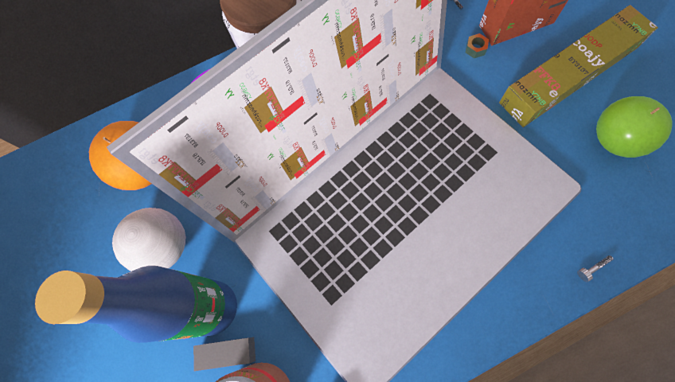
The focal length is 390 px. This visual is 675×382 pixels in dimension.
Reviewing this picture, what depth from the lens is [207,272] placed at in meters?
0.459

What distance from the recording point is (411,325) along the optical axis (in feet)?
1.356

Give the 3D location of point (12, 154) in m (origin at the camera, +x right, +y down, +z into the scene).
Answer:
(-0.438, -0.049, 0.528)

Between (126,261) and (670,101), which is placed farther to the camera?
(670,101)

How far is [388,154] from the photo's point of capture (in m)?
0.474

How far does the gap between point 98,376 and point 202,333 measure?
152 millimetres

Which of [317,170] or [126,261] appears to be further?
[317,170]

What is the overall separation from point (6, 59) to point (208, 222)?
596mm

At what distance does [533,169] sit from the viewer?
1.497 ft

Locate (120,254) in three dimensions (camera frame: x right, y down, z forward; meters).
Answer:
(-0.224, 0.065, 0.406)

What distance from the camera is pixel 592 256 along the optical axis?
1.421 feet

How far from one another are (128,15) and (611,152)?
80.2cm

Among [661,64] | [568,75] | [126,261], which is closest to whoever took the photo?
[126,261]

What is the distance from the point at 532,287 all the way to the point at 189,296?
1.152 feet

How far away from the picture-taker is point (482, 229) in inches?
17.29

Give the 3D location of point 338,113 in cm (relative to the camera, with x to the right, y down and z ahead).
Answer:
(0.1, -8.3, 42.2)

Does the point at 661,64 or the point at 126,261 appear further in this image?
the point at 661,64

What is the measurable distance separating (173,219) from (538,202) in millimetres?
409

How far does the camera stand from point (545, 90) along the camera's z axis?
1.501 feet

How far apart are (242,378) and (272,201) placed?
7.48 inches

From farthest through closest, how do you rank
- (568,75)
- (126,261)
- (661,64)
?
1. (661,64)
2. (568,75)
3. (126,261)

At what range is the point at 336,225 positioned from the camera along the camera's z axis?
45.2 centimetres

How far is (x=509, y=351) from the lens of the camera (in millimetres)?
410
